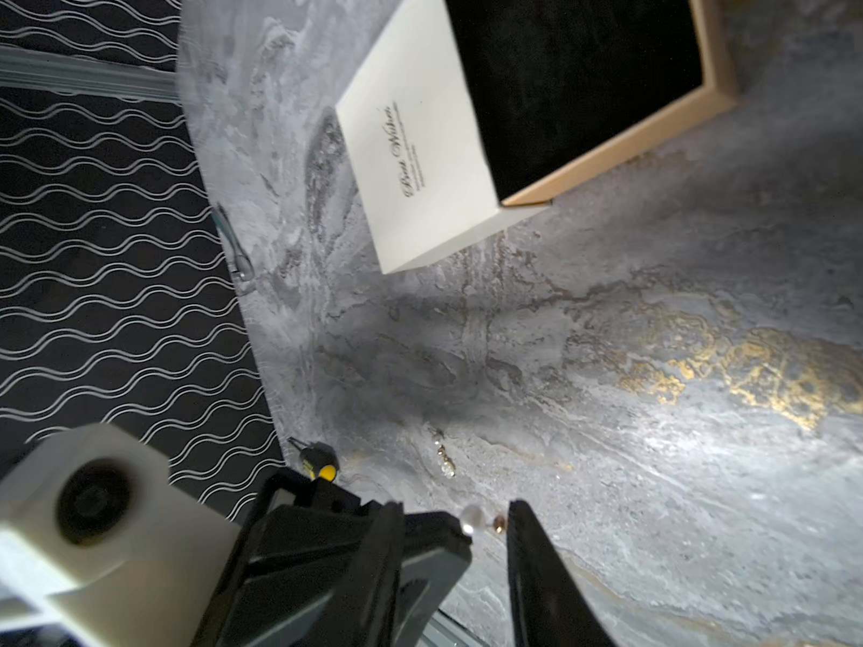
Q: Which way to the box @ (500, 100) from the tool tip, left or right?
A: right
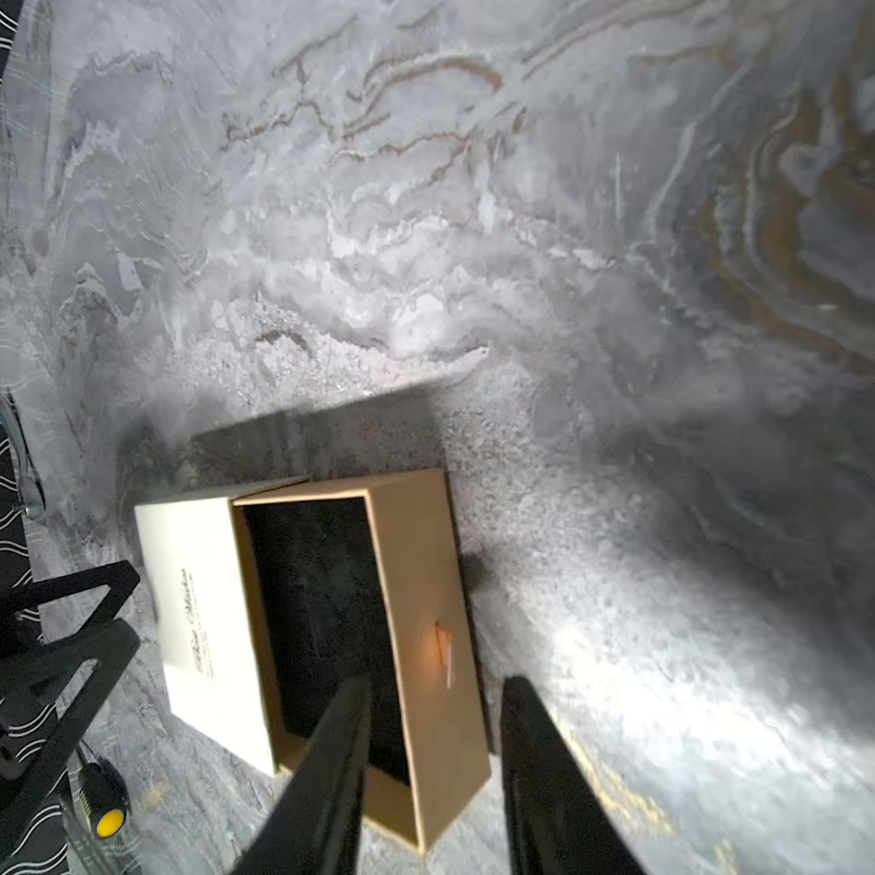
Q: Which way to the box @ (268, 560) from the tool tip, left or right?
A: left
